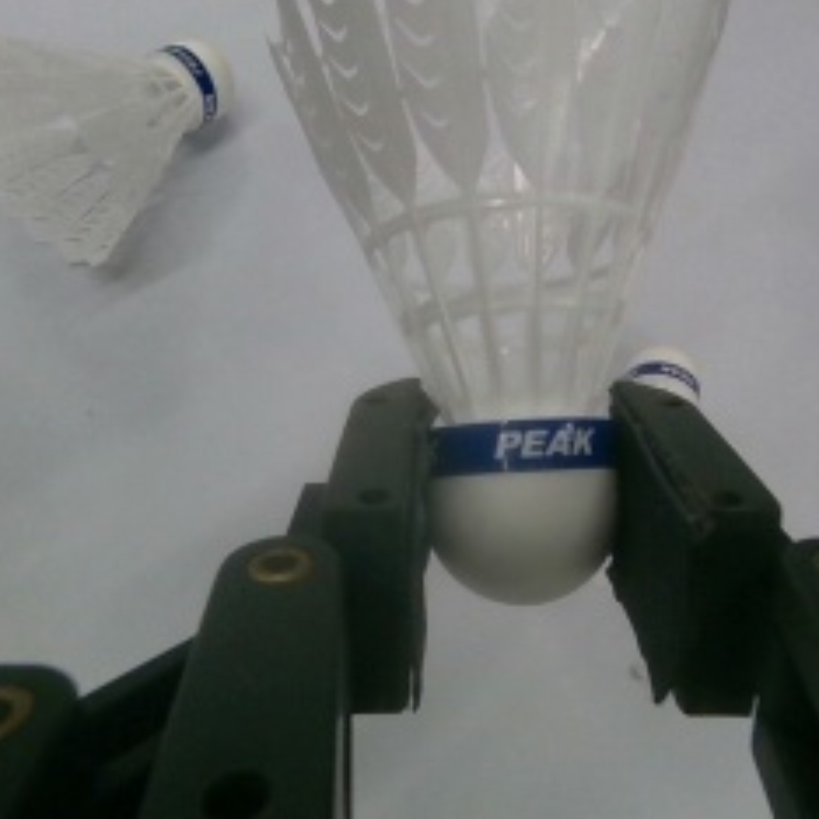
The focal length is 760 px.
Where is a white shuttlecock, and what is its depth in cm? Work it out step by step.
Position in the image: (71, 124)
Edge pixels: (84, 264), (91, 57)
Span in pixels = sqrt((91 - 84)^2 + (264 - 57)^2) = 207 px
True span: about 6.0 cm
Distance from the camera = focal length * true span / span in pixels = 760 * 6.0 / 207 = 22.0 cm
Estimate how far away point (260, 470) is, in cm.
22.8
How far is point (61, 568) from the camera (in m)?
0.205
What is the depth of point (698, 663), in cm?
7.5
